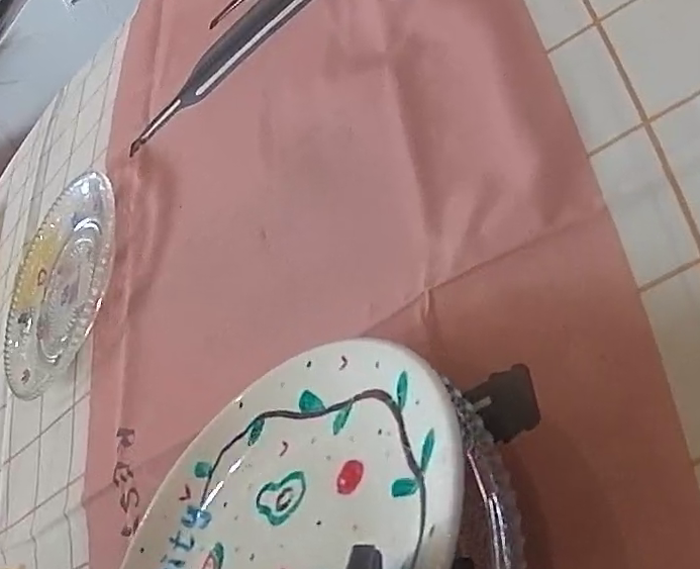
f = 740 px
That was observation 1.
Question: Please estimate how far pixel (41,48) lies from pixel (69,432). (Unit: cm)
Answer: 166.0 cm

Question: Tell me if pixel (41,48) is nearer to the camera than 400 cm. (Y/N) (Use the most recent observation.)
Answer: Y

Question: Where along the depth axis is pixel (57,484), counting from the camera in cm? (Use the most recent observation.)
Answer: 38.7 cm

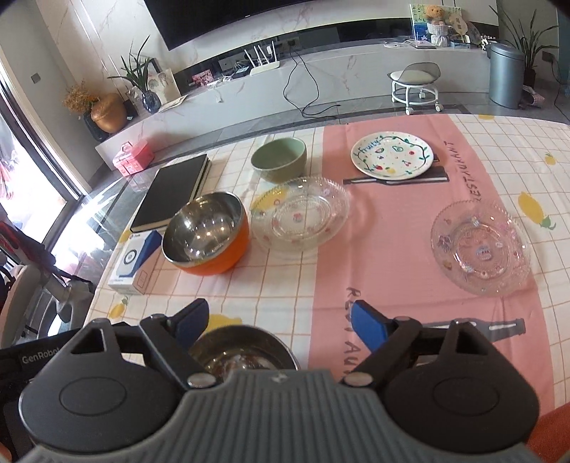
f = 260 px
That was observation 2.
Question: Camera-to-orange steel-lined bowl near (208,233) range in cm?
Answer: 37.7 cm

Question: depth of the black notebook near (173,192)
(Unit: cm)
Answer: 50.7 cm

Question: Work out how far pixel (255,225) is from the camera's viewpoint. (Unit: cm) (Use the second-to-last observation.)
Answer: 32.1 cm

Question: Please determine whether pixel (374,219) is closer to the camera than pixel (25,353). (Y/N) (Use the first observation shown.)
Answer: Y

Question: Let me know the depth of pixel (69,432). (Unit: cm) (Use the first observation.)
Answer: 39.6 cm

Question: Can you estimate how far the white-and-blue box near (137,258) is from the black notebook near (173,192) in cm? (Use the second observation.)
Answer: 16.4 cm

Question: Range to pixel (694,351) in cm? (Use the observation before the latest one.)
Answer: 16.7 cm

